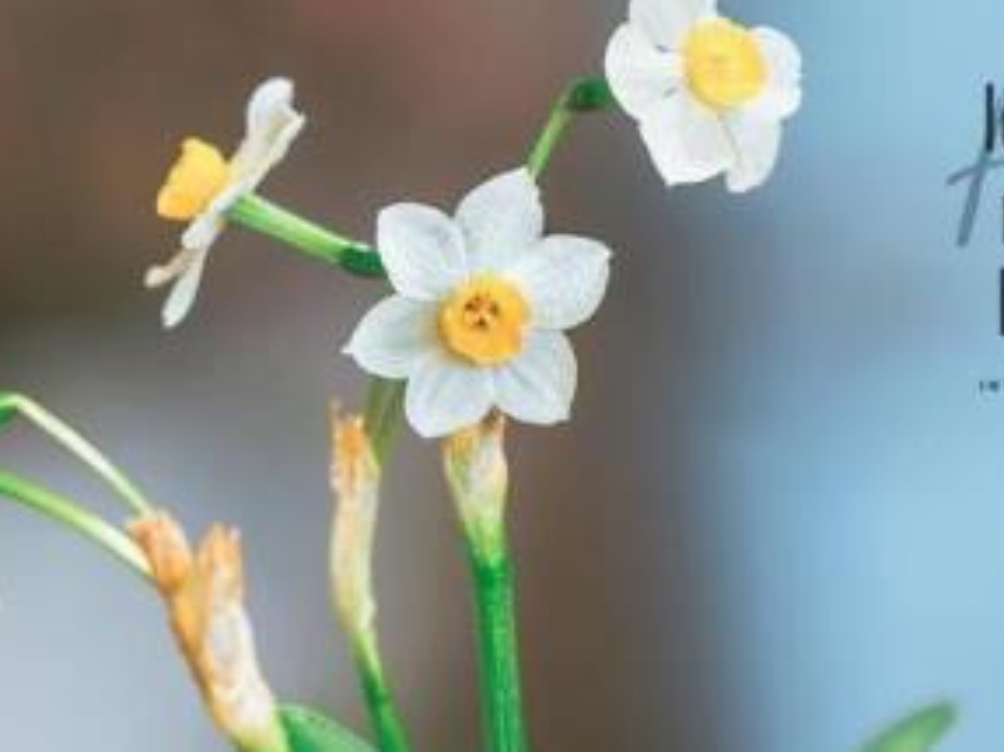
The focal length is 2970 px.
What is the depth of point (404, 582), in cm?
45.5
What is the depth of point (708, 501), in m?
0.47
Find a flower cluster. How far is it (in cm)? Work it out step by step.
Location: (498, 239)
Endpoints: (169, 323), (799, 64)
Size in the image = √((799 - 169)² + (323 - 64)²) = 681 px
True size ≈ 8.9 cm
Distance = focal length · true size / size in the image = 2970 · 8.9 / 681 = 38.8 cm
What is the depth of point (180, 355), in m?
0.47
